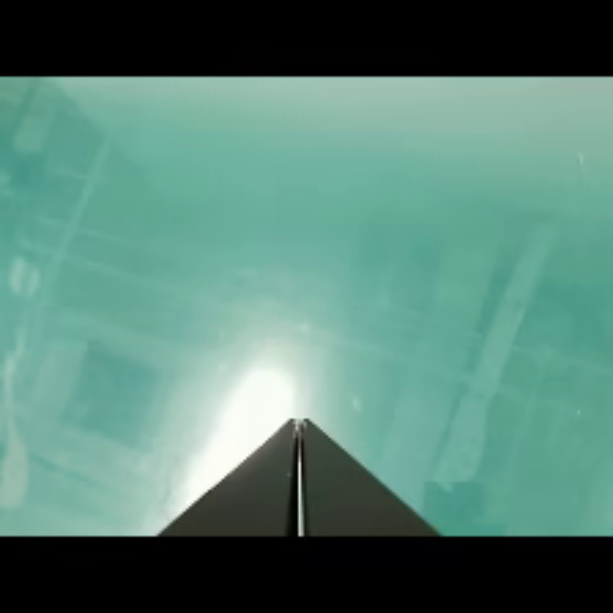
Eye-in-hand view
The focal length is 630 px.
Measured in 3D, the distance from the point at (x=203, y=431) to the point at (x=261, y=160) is 9 in.
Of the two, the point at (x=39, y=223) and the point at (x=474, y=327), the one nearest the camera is the point at (x=474, y=327).
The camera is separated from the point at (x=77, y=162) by 21 in.
